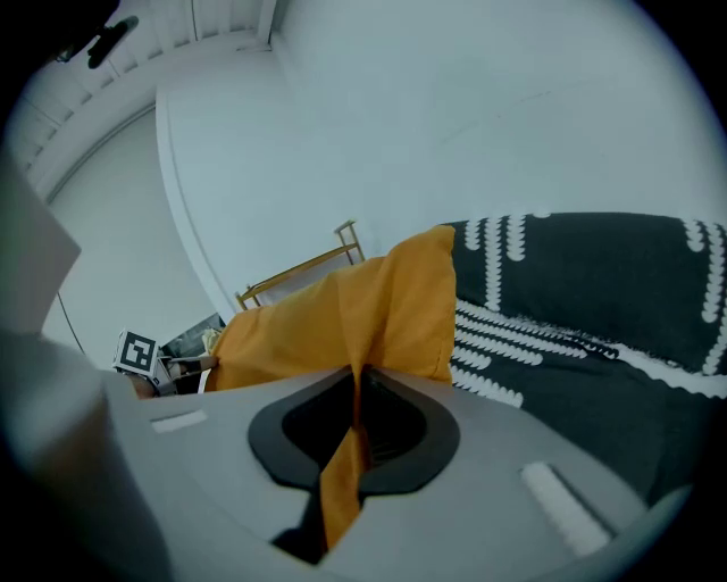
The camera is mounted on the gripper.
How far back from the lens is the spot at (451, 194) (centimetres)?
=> 51.2 cm.
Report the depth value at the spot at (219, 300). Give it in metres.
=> 0.875 m.
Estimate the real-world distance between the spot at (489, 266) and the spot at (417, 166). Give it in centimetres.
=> 44.3 cm.
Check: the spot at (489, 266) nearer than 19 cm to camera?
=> No.
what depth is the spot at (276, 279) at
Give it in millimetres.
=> 752 mm.
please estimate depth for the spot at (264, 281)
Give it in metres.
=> 0.952 m.
